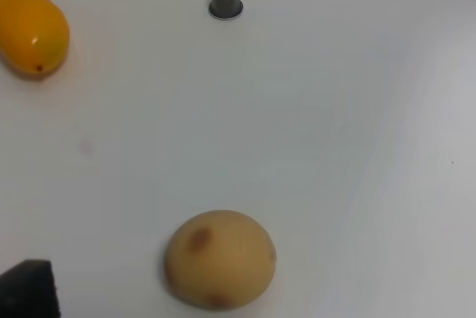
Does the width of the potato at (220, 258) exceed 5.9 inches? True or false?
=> False.
